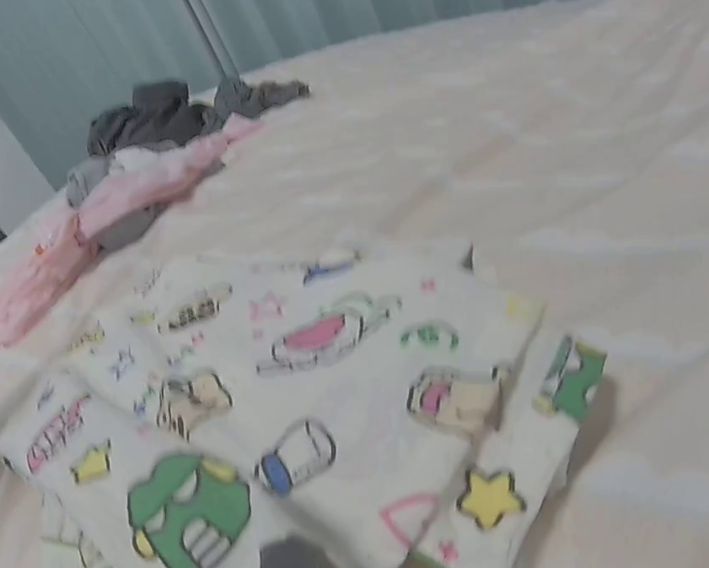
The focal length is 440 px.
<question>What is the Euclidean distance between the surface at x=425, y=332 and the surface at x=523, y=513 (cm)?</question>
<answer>8.0 centimeters.</answer>
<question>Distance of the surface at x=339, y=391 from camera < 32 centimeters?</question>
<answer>Yes.</answer>
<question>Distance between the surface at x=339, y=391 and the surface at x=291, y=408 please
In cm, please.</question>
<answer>2.1 centimeters.</answer>
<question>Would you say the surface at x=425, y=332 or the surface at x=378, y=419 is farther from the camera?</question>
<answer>The surface at x=425, y=332.</answer>
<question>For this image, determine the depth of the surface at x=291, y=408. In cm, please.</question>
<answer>16.9 centimeters.</answer>
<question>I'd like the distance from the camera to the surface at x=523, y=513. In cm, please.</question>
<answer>12.2 centimeters.</answer>
